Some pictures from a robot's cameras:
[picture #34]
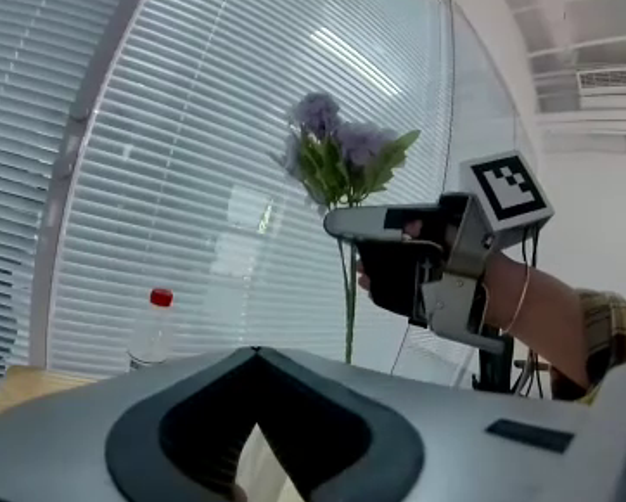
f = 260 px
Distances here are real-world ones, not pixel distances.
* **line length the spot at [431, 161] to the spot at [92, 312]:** 42.0 inches
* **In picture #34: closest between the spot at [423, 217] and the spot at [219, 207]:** the spot at [423, 217]
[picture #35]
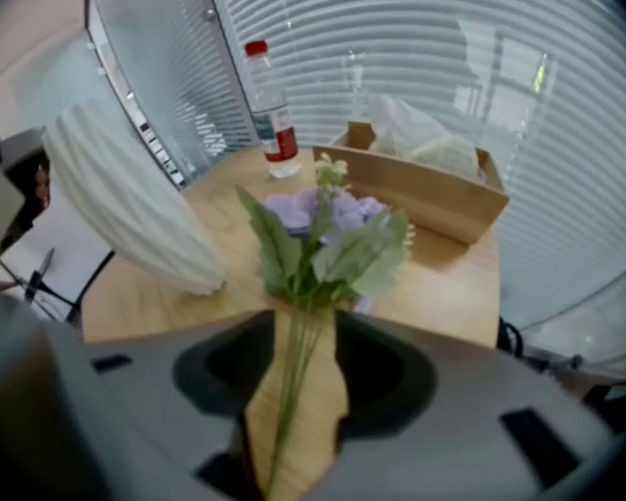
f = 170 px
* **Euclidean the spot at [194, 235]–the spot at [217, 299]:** 3.3 inches
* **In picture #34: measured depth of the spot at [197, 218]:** 18.0 inches
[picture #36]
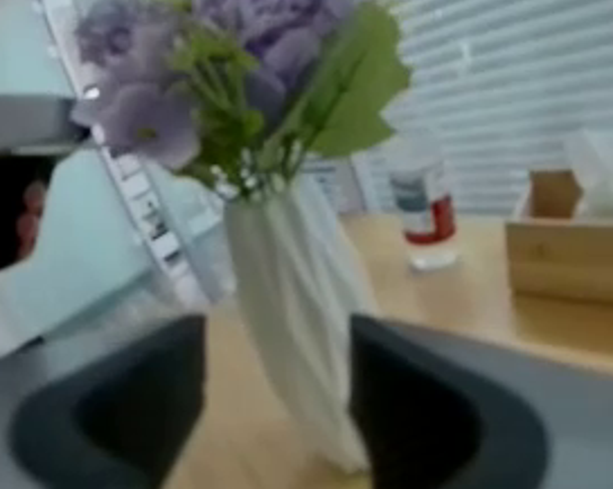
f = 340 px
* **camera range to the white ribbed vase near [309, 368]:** 6.6 inches
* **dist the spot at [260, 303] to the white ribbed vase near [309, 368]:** 1.6 inches
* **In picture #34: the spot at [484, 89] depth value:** 45.8 inches
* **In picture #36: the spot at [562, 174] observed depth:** 12.6 inches
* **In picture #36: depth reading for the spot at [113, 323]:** 82.0 inches
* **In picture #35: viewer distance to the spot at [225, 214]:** 10.6 inches
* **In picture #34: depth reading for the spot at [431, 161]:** 35.3 inches
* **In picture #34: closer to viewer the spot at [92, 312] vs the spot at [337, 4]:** the spot at [92, 312]
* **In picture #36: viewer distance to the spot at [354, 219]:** 23.3 inches
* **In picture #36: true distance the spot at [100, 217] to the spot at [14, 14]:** 58.7 inches
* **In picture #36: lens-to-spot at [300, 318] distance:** 6.1 inches
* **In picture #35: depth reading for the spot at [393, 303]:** 6.3 inches
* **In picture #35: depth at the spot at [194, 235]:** 5.5 inches
